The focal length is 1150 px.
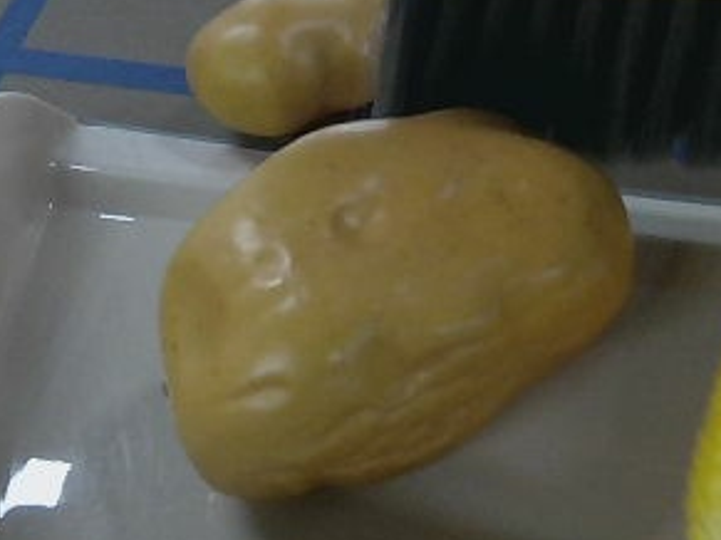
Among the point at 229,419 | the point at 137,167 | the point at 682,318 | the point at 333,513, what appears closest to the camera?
the point at 229,419

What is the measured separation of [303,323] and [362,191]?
0.026 meters

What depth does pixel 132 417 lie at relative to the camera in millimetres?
238

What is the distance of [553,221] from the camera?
19.2 centimetres

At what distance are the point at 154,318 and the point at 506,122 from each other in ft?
0.301

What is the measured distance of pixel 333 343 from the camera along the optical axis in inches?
7.15

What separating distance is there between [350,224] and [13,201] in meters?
0.108

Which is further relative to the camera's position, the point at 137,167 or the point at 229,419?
the point at 137,167

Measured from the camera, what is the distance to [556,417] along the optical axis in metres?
0.234

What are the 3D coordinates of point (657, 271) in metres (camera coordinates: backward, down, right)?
(-0.250, 0.000, 0.065)

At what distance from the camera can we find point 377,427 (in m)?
0.184

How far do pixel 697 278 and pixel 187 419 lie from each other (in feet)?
0.391

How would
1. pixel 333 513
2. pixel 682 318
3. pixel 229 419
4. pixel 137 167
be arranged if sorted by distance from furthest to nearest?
pixel 137 167 > pixel 682 318 > pixel 333 513 > pixel 229 419

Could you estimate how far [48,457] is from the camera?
0.766 ft

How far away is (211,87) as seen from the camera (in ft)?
0.873

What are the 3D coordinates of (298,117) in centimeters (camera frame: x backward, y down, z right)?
(-26.8, -3.5, -1.4)

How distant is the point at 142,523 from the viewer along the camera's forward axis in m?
0.224

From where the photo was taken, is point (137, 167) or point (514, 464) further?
point (137, 167)

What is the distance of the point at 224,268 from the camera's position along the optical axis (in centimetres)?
19.2

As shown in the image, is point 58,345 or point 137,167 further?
point 137,167

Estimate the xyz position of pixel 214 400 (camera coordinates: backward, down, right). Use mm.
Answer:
(-185, 21, -23)

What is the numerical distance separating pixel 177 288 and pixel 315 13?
0.095 metres

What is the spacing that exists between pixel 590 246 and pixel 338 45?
9.8 cm
